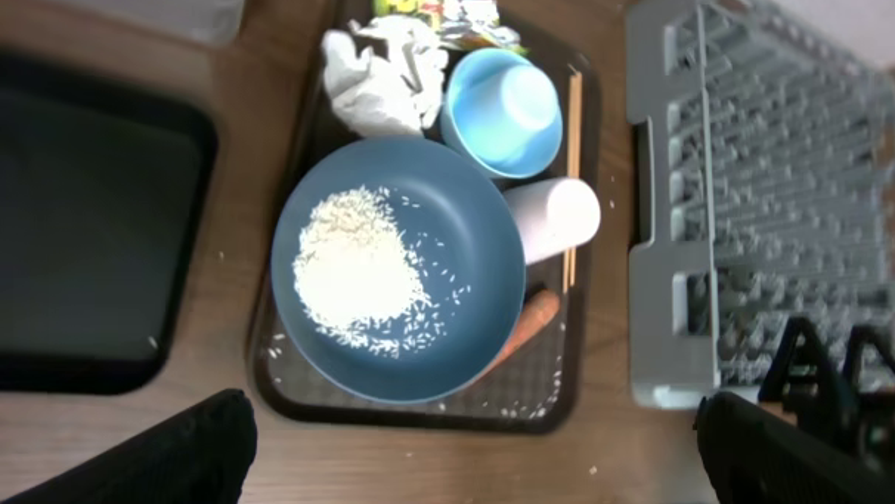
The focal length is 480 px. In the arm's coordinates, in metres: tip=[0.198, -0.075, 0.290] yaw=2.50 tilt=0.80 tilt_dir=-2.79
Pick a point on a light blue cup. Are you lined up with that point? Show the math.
Light blue cup: at (499, 116)
Going straight down, the gripper lands at: (272, 357)
Offset right in the picture: about 0.144 m
Offset up in the picture: about 0.191 m
Picture right, in the arm's axes = (cos(yaw), sin(yaw)) = (cos(2.50), sin(2.50)) = (-0.801, 0.598)
Picture up, in the arm's axes = (-sin(yaw), cos(yaw)) = (-0.598, -0.801)
Move = offset right * picture right + offset up * picture up = 0.144 * (-0.801, 0.598) + 0.191 * (-0.598, -0.801) = (-0.230, -0.067) m
Goal = tip + move = (0.198, -0.075) + (-0.230, -0.067) = (-0.032, -0.142) m
Distance to move = sqrt((-0.230)^2 + (-0.067)^2) = 0.240 m
Lined up (within 0.02 m)? 0.240 >= 0.02, so no
